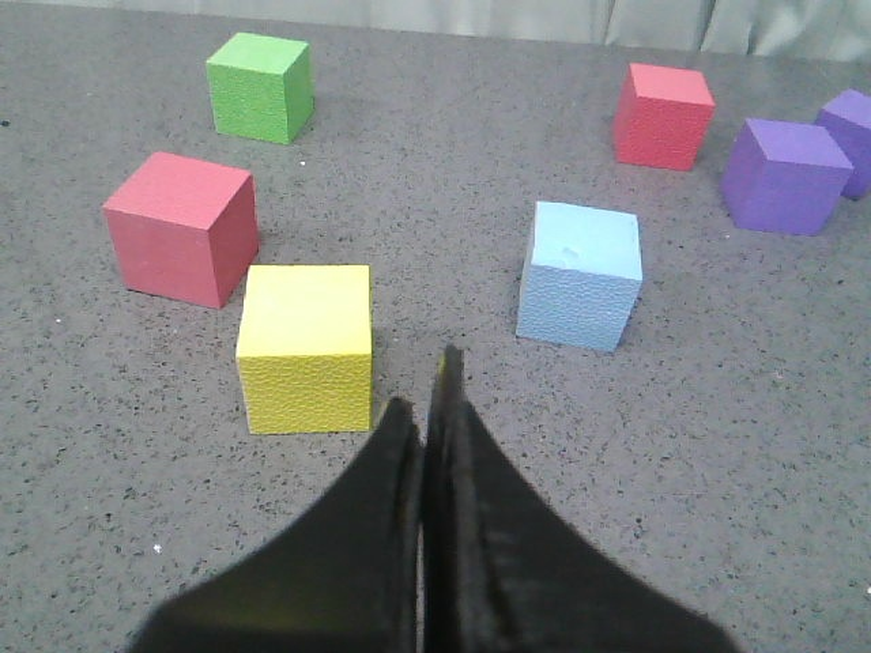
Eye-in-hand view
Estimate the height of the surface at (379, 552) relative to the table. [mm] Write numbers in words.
Two hundred eighteen millimetres.
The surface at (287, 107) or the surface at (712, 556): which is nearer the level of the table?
The surface at (712, 556).
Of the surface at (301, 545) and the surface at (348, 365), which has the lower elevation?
The surface at (348, 365).
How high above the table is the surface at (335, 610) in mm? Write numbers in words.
Two hundred twenty-six millimetres.
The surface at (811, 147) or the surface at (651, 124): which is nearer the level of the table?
The surface at (651, 124).
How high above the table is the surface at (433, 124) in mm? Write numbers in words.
Zero millimetres.
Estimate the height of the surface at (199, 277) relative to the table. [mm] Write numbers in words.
Twenty-four millimetres.
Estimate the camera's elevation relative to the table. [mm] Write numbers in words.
Two hundred eighty-six millimetres.
